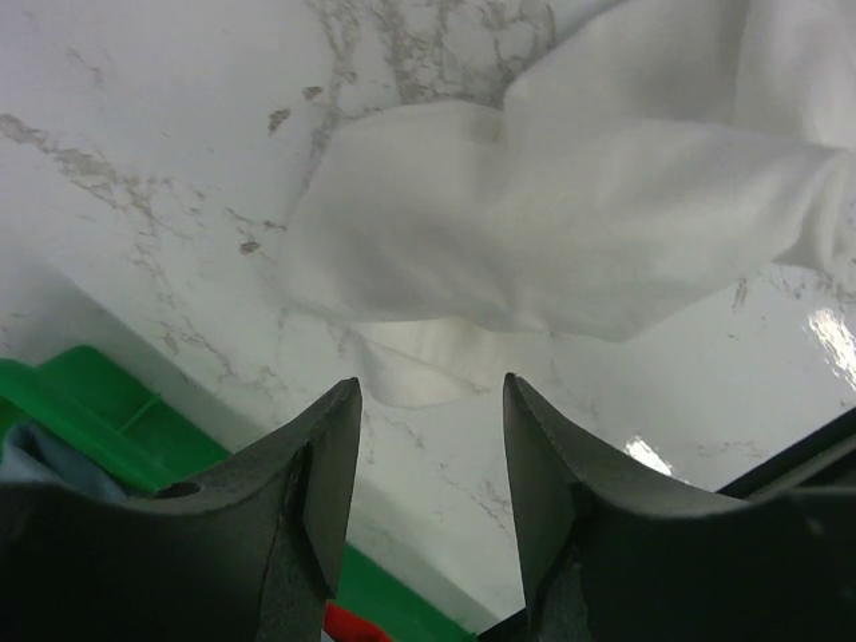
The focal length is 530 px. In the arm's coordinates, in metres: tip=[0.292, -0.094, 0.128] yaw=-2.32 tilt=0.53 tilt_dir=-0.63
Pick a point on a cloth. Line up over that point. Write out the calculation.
Cloth: at (670, 157)
Spot straight below the gripper: (442, 319)
Gap right in the picture ~ 0.064 m
Gap up in the picture ~ 0.062 m
Picture right, in the arm's axes = (cos(yaw), sin(yaw)) = (cos(-2.32), sin(-2.32)) = (-0.681, -0.732)
Picture up, in the arm's axes = (-sin(yaw), cos(yaw)) = (0.732, -0.681)
Move = gap right * picture right + gap up * picture up = 0.064 * (-0.681, -0.732) + 0.062 * (0.732, -0.681) = (0.002, -0.089) m
Target = tip + move = (0.292, -0.094) + (0.002, -0.089) = (0.294, -0.183) m
Distance to move = sqrt(0.002**2 + (-0.089)**2) = 0.089 m
Lined up already (within 0.02 m)? 0.089 >= 0.02, so no
